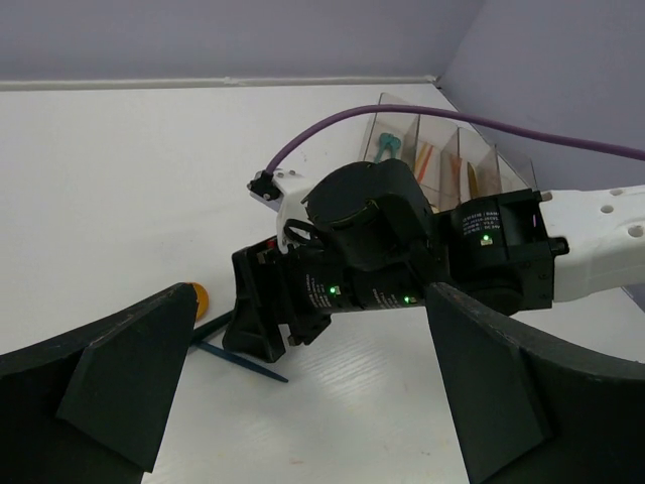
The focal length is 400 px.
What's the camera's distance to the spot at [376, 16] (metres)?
0.749 metres
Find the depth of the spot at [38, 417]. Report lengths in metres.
0.073 metres
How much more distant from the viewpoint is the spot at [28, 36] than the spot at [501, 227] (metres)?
0.262 metres
